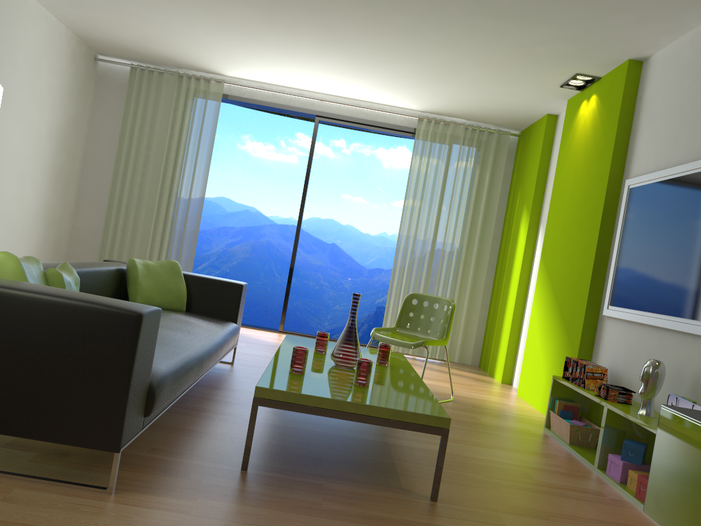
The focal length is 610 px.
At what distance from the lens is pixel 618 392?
3.43 metres

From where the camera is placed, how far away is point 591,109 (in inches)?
188

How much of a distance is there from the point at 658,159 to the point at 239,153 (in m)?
9.85

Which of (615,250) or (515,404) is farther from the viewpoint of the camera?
(515,404)

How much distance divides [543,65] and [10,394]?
13.7ft

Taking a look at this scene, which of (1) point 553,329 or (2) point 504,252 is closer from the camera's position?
(1) point 553,329

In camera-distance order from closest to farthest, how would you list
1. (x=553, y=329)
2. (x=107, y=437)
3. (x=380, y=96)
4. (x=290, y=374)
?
(x=107, y=437) < (x=290, y=374) < (x=553, y=329) < (x=380, y=96)

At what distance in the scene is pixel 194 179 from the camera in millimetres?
6481

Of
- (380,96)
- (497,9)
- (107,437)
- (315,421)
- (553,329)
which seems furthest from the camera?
(380,96)

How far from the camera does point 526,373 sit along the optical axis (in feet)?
17.1

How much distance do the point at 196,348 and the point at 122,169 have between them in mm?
4069

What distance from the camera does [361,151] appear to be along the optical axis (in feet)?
42.3

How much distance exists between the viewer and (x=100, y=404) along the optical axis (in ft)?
6.60

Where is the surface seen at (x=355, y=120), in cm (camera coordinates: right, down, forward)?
(6, -156, 667)

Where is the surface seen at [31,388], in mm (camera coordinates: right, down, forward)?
(-1053, 414, 2001)

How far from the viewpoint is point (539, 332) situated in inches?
200

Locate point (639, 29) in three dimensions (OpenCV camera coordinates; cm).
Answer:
(180, -145, 378)

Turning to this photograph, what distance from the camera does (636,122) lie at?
13.7 feet

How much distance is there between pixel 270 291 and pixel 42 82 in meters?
7.71

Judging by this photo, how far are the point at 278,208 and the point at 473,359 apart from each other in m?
7.04

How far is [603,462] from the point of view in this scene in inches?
131

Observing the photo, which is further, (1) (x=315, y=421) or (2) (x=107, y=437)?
(1) (x=315, y=421)

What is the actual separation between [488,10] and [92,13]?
3.43m
